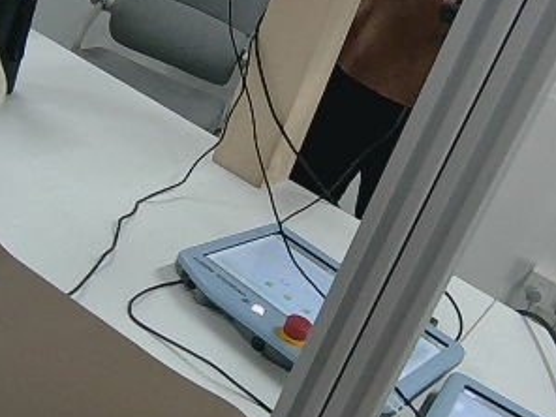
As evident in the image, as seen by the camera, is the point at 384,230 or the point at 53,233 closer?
the point at 384,230

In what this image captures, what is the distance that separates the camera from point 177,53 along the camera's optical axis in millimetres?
2569

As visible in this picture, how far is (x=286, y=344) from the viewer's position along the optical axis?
35.14 inches

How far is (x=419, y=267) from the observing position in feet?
1.715

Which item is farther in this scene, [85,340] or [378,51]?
[378,51]

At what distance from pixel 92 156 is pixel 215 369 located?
0.443m

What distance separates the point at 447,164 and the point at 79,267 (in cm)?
54.8

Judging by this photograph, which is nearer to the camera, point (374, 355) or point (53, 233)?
point (374, 355)

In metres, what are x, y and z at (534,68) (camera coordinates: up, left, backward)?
(0.075, -0.138, -0.466)

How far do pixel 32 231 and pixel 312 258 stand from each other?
34.4cm

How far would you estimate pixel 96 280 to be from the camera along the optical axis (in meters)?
0.928

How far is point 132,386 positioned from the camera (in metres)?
0.634

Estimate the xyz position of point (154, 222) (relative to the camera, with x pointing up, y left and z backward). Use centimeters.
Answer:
(-1.8, 15.4, -108.8)

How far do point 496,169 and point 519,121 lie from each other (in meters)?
0.030

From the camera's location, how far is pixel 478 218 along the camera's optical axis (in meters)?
0.505

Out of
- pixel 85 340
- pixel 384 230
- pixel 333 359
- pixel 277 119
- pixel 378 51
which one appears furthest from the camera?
pixel 378 51

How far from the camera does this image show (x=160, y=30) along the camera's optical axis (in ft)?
8.347

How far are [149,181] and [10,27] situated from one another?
0.290 meters

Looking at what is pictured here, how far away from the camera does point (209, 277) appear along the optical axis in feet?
3.140

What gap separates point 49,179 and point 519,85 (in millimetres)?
744

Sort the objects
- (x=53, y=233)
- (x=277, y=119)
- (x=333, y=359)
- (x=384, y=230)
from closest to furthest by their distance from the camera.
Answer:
1. (x=384, y=230)
2. (x=333, y=359)
3. (x=53, y=233)
4. (x=277, y=119)

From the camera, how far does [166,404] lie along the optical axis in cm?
62.9

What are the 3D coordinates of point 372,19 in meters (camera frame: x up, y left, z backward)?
(0.345, -0.173, -1.583)
